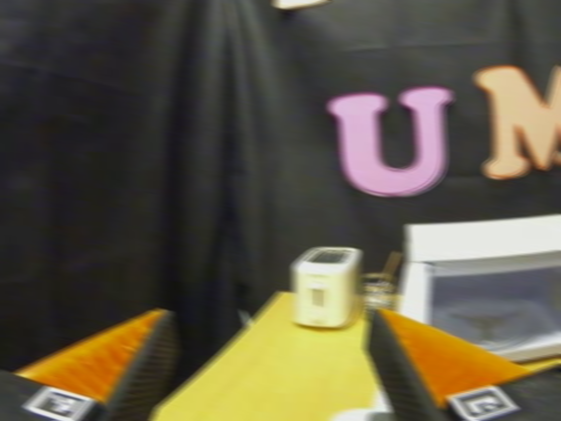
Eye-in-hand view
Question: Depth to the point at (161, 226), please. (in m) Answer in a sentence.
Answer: The point at (161, 226) sits about 0.808 meters away.

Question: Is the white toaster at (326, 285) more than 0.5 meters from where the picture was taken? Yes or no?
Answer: yes

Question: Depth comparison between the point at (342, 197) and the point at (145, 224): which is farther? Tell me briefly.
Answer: The point at (342, 197), I'd say.

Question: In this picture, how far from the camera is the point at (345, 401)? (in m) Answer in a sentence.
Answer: I'd estimate 0.496 meters.

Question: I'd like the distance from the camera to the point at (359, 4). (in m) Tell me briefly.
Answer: Maybe 0.863 meters.

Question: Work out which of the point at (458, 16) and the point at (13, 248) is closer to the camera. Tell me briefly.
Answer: the point at (13, 248)

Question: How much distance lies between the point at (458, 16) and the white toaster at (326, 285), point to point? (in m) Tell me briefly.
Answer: Looks like 0.826 meters.

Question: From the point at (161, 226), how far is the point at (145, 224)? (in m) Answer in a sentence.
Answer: I'd say 0.050 meters.

